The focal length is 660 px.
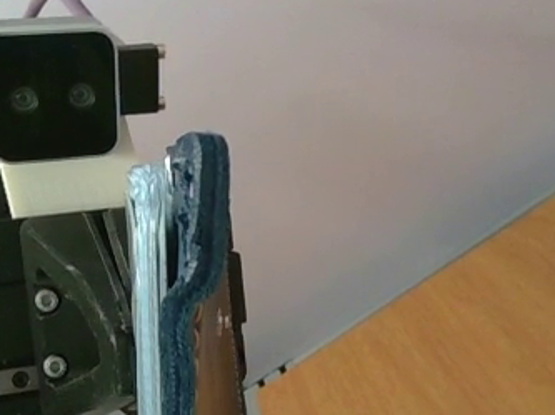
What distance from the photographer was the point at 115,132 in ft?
0.708

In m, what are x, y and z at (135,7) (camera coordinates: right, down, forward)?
(-0.132, -0.186, 0.611)

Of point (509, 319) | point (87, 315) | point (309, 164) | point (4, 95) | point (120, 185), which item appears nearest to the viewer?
point (87, 315)

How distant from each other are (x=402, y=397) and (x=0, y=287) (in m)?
0.461

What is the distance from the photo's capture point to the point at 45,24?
19.9 centimetres

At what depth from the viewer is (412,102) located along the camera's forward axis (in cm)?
71.0

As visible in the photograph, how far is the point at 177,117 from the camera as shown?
66.1 cm

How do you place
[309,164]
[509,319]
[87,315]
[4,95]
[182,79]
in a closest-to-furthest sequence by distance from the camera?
1. [87,315]
2. [4,95]
3. [509,319]
4. [182,79]
5. [309,164]

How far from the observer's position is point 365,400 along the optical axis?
616mm

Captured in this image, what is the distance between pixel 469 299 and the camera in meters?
0.648

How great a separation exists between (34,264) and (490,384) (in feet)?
1.520

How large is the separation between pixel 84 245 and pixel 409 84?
569 mm

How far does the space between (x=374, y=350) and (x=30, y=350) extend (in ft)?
1.613

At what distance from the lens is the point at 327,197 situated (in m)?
0.730

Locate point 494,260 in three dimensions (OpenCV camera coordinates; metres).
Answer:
(0.207, 0.053, 0.669)

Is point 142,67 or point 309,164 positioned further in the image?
point 309,164

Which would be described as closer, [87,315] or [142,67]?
[87,315]

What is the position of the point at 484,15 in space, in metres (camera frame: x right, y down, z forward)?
(0.199, -0.186, 0.691)

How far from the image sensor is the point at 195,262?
79mm

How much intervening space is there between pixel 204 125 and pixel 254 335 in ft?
0.868

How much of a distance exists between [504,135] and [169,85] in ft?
1.185

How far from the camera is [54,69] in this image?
0.200m

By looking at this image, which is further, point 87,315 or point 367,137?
point 367,137
